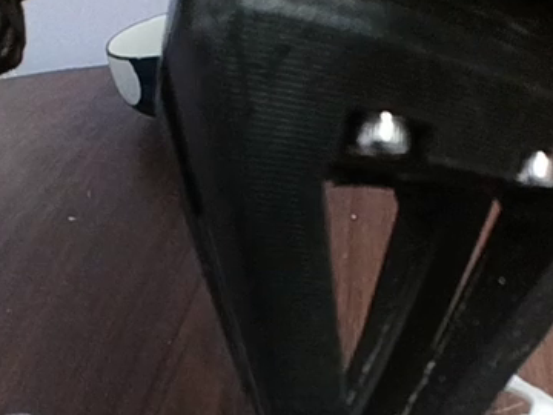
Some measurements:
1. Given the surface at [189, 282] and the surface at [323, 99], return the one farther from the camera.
surface at [189, 282]
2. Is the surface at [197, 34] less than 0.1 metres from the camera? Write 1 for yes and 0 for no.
1
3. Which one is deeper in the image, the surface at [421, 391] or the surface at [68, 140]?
surface at [68, 140]
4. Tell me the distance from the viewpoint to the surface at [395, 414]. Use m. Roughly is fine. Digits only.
0.07
